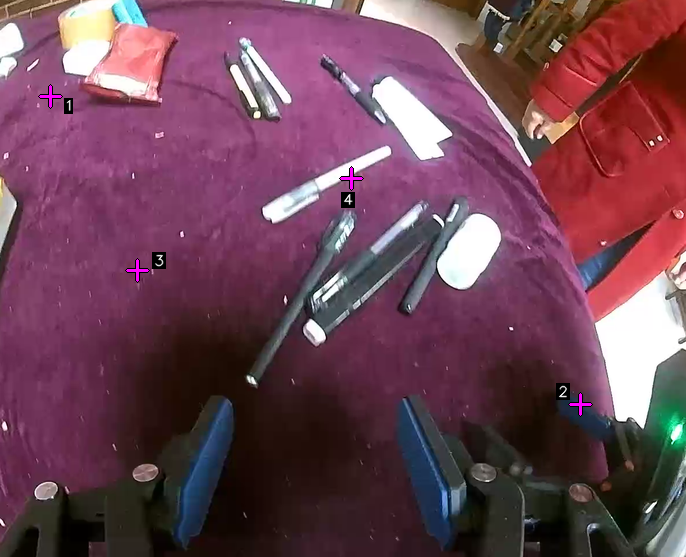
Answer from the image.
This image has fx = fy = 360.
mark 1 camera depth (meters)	0.245
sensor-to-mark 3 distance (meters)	0.195
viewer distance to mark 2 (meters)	0.219
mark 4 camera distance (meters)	0.285
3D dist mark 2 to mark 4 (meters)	0.260
